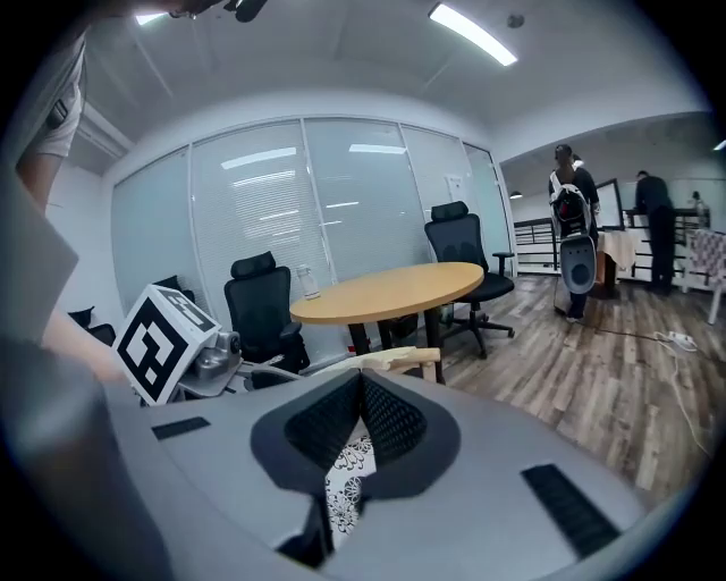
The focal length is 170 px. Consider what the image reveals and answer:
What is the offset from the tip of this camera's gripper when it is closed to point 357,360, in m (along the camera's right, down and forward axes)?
(-0.006, 0.094, 0.225)

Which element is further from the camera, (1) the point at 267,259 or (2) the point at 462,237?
(2) the point at 462,237

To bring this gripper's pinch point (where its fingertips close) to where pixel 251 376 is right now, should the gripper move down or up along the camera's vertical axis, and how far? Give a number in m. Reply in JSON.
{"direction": "down", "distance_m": 0.032}

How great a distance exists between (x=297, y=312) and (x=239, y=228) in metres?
1.088

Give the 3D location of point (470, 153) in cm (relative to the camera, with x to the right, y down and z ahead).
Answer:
(165.2, -209.3, 200.7)

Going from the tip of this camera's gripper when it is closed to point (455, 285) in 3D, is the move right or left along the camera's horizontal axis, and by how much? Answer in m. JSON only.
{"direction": "right", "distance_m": 0.307}

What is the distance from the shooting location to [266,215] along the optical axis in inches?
48.69

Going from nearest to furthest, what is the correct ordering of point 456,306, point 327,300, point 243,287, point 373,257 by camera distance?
point 327,300 < point 243,287 < point 373,257 < point 456,306

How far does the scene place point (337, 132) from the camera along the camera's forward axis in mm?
1336

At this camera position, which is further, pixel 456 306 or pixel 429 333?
pixel 456 306

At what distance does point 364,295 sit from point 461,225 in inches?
50.79

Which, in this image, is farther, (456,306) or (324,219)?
(456,306)

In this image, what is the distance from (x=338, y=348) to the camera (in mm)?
1511

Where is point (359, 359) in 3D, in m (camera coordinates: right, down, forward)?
(-0.011, 0.145, 0.334)

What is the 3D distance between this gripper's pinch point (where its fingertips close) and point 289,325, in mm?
822

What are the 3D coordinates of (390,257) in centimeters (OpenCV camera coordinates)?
(25.8, -30.0, 163.2)

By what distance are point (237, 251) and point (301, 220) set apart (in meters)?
0.583

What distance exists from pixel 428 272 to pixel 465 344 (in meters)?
0.871

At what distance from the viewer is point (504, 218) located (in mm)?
2359

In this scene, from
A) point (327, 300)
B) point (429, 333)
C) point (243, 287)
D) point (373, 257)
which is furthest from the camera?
point (373, 257)

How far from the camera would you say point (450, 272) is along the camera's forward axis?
0.730 m

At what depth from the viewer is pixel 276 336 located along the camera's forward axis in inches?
42.36

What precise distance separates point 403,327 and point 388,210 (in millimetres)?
1115

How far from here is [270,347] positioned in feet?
3.430

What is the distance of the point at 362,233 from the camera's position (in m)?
1.514

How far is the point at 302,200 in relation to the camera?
1.320 meters

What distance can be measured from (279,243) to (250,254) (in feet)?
0.853
